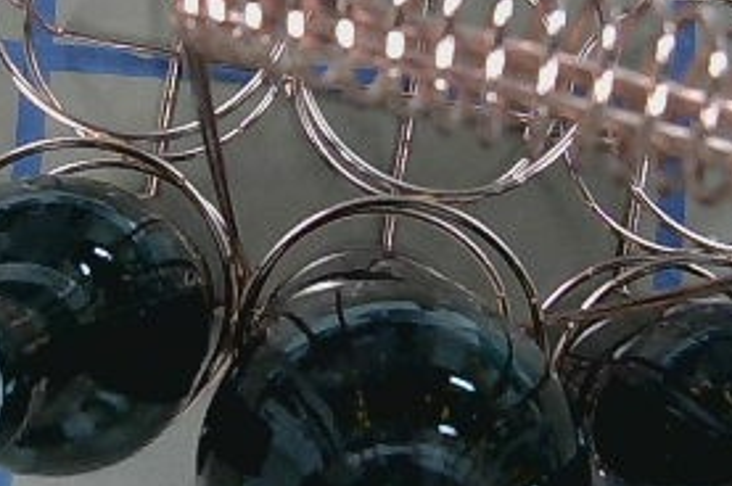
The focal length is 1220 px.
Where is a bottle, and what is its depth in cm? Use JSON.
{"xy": [43, 347], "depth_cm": 21.1}
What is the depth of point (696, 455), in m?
0.278
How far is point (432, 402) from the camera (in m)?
0.221
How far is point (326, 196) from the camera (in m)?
0.447
